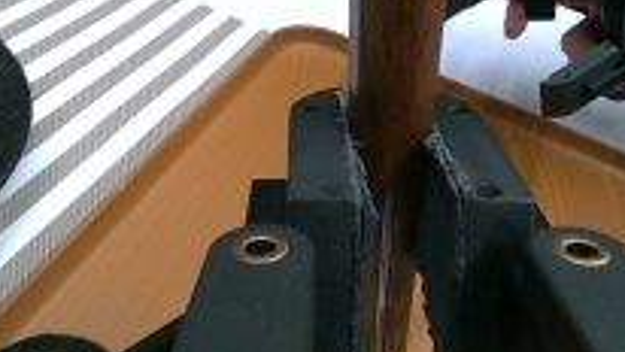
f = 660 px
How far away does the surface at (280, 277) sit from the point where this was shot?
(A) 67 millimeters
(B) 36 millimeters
A
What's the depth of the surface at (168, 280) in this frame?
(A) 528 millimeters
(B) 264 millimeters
B
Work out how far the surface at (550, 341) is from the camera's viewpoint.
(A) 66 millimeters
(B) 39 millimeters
A
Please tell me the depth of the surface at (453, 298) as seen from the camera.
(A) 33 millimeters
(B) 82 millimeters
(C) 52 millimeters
B
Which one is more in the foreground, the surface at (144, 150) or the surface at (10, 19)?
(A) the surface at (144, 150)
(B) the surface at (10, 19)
A
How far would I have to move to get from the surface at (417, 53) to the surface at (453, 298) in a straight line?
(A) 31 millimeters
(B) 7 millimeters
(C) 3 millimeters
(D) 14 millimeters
A
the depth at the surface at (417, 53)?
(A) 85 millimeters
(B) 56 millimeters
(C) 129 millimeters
A
